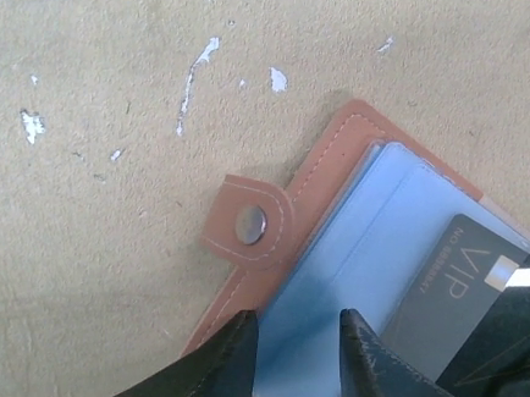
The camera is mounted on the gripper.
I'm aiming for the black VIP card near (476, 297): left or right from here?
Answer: right
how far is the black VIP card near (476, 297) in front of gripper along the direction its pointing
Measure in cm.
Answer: 1.3 centimetres
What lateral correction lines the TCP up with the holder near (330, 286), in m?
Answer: right: 0.010 metres
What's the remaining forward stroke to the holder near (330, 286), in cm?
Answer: 1.0 centimetres
